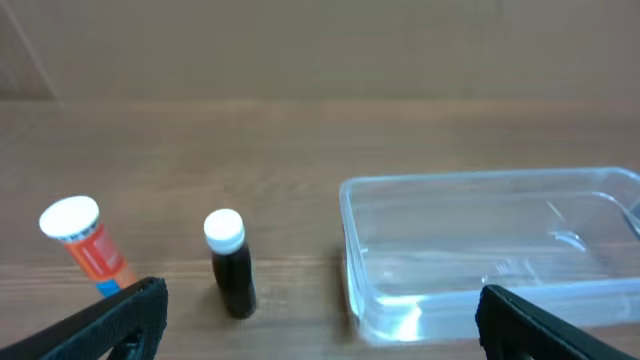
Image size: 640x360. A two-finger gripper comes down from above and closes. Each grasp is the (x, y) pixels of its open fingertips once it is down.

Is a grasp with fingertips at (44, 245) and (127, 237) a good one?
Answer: Yes

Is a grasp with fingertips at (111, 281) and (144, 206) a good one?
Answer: No

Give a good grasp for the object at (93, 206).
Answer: [[46, 262], [123, 219]]

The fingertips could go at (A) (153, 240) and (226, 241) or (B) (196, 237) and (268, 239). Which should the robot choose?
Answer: B

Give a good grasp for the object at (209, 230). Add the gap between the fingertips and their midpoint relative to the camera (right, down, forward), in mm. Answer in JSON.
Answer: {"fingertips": [[198, 256], [260, 248]], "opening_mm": 52, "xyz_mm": [-78, 61, 275]}

